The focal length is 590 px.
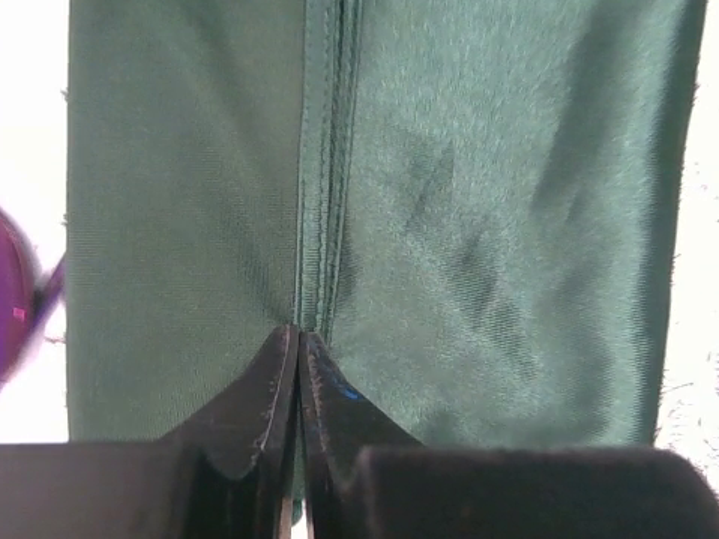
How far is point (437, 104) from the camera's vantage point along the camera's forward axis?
0.161 m

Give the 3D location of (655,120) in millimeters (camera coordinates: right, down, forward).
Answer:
(78, -39, 163)

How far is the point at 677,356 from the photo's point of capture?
0.575ft

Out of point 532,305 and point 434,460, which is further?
point 532,305

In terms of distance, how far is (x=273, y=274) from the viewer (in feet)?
0.534

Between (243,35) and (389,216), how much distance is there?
62 mm

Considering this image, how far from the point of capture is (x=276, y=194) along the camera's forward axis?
160 millimetres

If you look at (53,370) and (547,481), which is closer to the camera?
(547,481)

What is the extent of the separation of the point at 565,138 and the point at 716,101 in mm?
41

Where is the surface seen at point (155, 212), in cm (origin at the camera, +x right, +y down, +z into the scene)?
(-5.7, -1.6, 16.0)

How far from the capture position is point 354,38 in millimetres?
156

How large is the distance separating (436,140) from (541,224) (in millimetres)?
37

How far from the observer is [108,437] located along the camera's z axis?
17.0 cm

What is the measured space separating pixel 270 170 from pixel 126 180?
41mm

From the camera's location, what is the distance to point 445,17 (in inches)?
6.18

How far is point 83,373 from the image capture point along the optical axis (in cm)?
16.8

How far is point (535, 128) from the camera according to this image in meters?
0.164

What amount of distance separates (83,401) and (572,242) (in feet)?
0.490

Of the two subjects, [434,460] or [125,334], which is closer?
[434,460]

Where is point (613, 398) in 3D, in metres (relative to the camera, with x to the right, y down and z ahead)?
(0.072, 0.037, 0.174)
